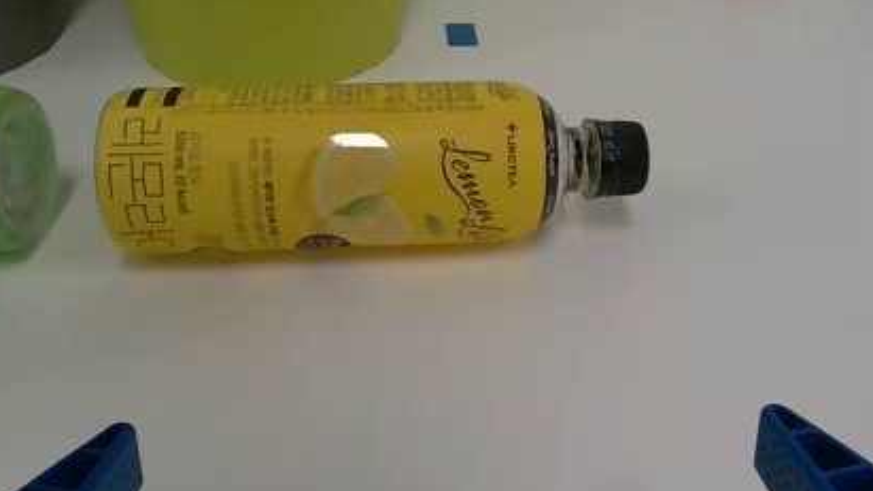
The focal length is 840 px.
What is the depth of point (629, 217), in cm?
36.0
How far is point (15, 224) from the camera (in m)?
0.319
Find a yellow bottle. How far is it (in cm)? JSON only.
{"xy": [355, 164], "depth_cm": 29.8}
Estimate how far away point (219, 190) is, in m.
0.296
